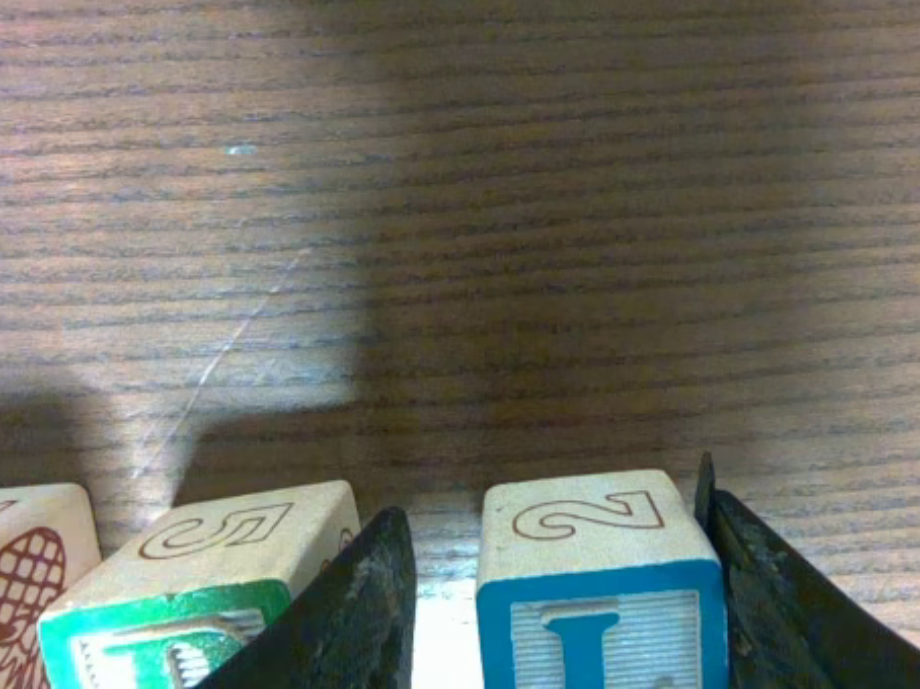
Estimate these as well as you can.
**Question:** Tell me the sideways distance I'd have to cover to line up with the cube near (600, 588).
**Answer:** right by 0.007 meters

